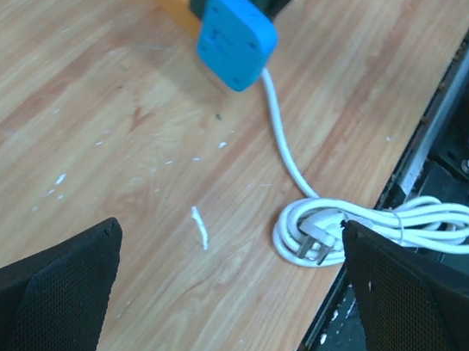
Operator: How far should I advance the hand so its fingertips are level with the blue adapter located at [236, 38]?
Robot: 0.157 meters from the fingertips.
